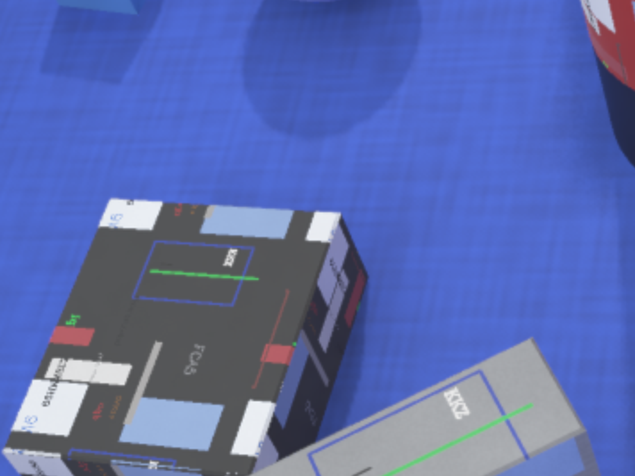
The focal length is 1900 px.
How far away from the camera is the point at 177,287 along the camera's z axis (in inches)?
19.98

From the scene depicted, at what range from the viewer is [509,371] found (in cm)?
41.1

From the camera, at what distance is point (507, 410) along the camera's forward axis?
0.405m

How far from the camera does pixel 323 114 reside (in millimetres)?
574

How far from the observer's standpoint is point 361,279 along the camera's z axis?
20.68 inches

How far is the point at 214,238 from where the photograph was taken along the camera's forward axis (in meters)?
0.515
